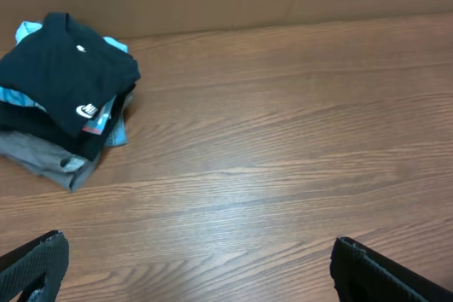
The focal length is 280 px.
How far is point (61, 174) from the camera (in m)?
0.516
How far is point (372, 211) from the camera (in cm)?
55.7
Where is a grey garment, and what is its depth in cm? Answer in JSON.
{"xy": [14, 144], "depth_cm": 49.8}
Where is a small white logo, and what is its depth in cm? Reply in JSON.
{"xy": [85, 110], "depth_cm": 43.2}
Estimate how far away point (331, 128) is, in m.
0.625
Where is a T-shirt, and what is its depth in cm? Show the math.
Position in the image: (62, 66)
Edges: (20, 42), (108, 100)
Apparent size = sqrt((108 - 20)^2 + (100 - 42)^2) = 105 px
True size ≈ 16.0 cm
Depth = focal length * true size / apparent size = 280 * 16.0 / 105 = 42.7 cm
